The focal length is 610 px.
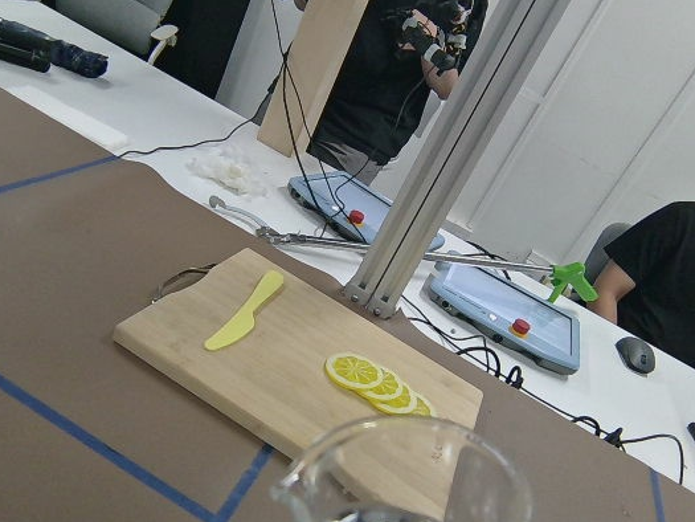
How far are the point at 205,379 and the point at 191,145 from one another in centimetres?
80.5

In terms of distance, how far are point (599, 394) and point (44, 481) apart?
0.927 m

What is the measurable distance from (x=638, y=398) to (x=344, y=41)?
0.929 meters

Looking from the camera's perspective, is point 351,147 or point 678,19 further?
point 678,19

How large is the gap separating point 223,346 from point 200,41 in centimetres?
232.0

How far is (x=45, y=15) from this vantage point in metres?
1.523

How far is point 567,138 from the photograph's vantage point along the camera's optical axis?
2.443 meters

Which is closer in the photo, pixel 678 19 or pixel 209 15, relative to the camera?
pixel 678 19

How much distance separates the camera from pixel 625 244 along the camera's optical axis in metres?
1.654

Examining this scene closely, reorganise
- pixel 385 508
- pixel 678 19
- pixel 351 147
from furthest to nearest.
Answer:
pixel 678 19 → pixel 351 147 → pixel 385 508

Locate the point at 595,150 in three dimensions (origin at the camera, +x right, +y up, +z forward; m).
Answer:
(0.979, 0.437, 2.427)

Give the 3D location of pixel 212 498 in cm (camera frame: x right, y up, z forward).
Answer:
(-10.0, -17.7, 45.2)

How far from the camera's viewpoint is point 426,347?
0.744 meters

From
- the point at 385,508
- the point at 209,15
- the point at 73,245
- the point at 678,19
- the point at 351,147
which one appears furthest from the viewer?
the point at 209,15

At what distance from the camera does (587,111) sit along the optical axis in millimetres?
2388

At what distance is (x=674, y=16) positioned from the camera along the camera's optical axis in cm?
219.7

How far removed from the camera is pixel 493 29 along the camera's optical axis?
62.0 centimetres

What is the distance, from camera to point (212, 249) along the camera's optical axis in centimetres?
73.8

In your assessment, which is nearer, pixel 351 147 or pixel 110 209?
pixel 110 209

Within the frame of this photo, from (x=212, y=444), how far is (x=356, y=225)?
0.711m

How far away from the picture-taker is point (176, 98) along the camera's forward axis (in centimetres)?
142.9

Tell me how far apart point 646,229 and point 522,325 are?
2.552 ft

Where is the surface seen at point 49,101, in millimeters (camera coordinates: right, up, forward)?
(-543, 291, 1121)
